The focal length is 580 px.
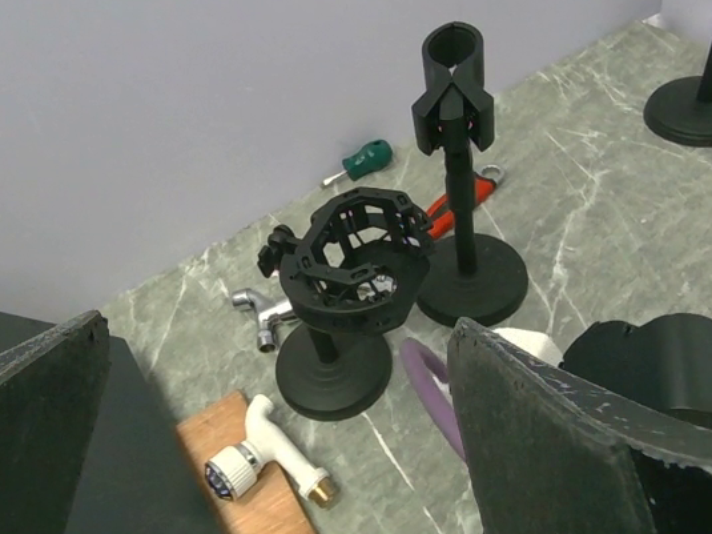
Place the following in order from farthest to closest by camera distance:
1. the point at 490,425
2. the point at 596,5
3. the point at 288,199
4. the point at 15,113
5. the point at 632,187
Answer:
the point at 596,5
the point at 288,199
the point at 632,187
the point at 15,113
the point at 490,425

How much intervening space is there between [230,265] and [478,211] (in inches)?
11.21

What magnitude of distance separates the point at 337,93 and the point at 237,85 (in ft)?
0.396

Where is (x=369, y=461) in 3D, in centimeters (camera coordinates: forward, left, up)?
(48.4, -1.0, -16.2)

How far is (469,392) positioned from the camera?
0.134 m

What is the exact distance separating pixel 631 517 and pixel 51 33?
54.9 centimetres

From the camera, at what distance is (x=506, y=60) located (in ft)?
2.435

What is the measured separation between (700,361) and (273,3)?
1.650 ft

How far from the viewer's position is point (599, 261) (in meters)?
0.569

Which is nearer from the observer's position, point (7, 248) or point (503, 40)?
point (7, 248)

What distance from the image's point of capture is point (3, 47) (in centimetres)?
45.8

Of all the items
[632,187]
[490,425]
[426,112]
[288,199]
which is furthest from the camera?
[288,199]

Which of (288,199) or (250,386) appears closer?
(250,386)

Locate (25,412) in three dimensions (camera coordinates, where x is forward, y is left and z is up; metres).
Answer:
(0.098, 0.059, -0.026)

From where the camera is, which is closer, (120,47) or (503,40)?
(120,47)

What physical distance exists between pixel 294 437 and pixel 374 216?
0.224 meters

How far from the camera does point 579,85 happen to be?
0.741 m

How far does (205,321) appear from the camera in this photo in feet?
2.009

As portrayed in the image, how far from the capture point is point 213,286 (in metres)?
0.643

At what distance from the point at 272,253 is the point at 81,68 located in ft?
0.905

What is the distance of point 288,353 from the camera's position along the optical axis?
546 millimetres

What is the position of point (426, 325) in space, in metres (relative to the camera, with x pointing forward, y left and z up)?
(0.558, -0.066, -0.056)

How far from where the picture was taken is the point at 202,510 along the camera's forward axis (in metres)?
0.440
